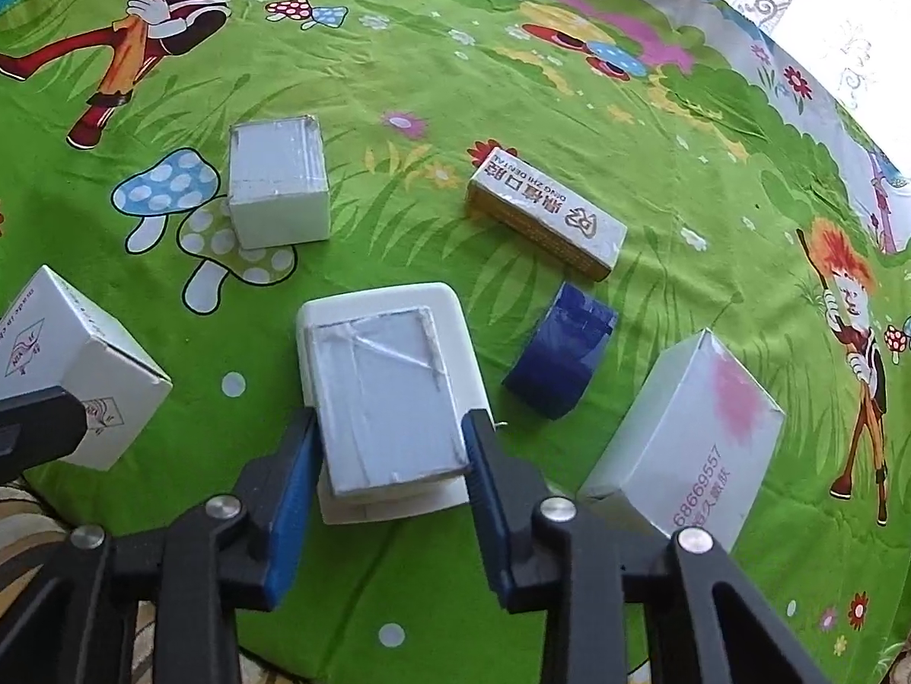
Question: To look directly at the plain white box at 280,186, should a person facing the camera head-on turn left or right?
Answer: Right

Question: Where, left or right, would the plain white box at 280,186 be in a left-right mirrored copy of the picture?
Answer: Right

